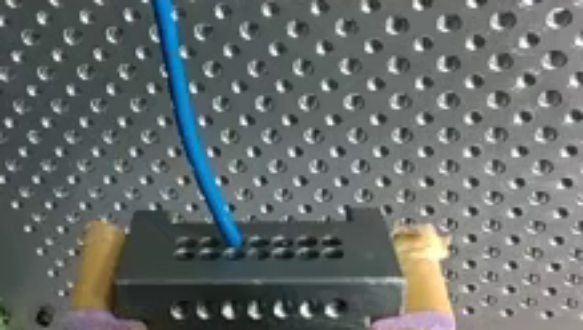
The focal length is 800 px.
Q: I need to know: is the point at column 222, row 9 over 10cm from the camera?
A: Yes
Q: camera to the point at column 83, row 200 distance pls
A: 42.1cm
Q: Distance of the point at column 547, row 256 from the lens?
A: 40.4cm
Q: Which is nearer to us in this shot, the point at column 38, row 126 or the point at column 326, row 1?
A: The point at column 326, row 1
